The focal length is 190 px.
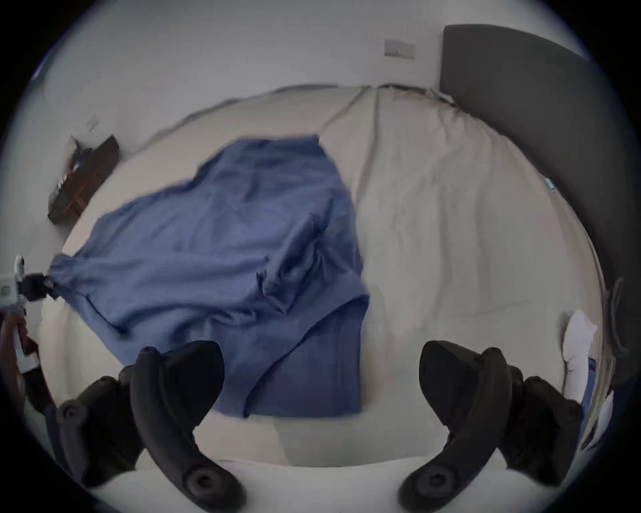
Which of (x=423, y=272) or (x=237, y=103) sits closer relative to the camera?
(x=423, y=272)

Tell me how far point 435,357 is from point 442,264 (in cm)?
9.9

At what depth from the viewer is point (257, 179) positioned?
0.235m

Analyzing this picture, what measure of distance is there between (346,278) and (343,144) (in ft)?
0.772

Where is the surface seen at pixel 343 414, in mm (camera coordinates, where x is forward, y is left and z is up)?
(95, -15, -101)

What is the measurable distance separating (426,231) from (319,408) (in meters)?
0.174

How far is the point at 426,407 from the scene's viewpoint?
8.8cm

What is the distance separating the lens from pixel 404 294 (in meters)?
0.134

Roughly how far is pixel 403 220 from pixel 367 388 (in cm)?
15.0

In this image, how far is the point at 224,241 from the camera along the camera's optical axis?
180 millimetres

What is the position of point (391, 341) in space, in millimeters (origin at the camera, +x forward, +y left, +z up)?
(117, -49, -58)

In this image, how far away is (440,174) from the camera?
0.704 feet

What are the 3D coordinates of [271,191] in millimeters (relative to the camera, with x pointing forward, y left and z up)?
(216, 59, 79)

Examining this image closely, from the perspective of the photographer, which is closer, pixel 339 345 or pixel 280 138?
pixel 339 345

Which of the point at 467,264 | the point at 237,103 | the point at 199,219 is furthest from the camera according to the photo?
the point at 237,103

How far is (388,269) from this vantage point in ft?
0.483

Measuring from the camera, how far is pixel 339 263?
0.495 ft

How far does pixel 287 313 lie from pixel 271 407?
0.232 feet

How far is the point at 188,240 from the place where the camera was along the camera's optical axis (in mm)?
188

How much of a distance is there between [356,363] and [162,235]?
27.4 cm

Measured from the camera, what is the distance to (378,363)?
0.363ft

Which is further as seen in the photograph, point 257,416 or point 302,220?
point 302,220

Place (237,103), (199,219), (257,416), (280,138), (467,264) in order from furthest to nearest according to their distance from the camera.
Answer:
(237,103) > (280,138) > (199,219) > (467,264) > (257,416)
